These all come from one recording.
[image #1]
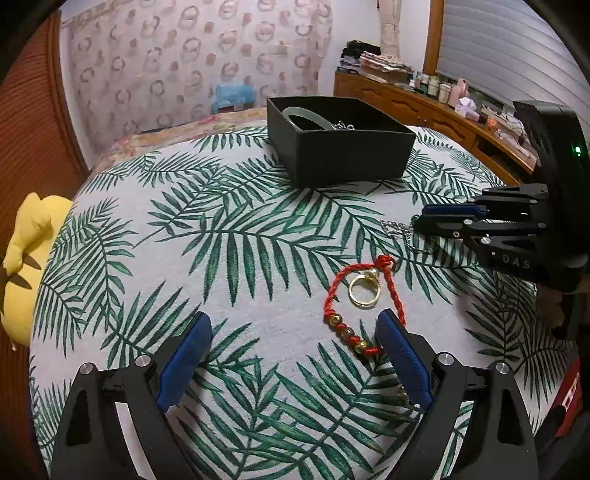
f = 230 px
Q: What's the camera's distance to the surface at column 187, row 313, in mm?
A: 124 mm
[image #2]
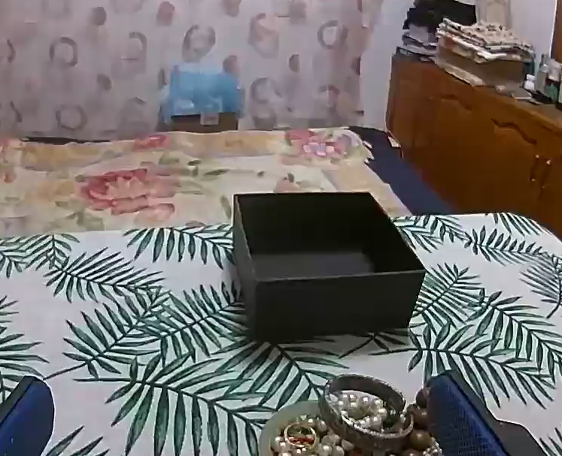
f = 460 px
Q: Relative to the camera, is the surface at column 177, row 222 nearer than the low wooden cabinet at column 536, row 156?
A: yep
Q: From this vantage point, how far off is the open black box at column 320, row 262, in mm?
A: 427 mm
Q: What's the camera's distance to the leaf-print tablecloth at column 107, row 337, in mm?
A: 319 mm
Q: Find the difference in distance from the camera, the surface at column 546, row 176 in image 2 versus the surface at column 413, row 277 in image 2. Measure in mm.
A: 1058 mm
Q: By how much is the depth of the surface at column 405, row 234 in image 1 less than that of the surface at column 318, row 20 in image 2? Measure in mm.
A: 1904 mm
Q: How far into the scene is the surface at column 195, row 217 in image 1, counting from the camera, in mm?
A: 176 mm
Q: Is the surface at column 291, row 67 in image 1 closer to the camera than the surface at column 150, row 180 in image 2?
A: nope
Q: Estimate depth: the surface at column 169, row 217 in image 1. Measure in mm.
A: 176 mm
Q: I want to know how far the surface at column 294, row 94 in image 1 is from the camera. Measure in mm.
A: 1735 mm
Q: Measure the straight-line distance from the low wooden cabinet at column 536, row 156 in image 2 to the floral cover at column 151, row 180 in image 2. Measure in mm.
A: 1267 mm
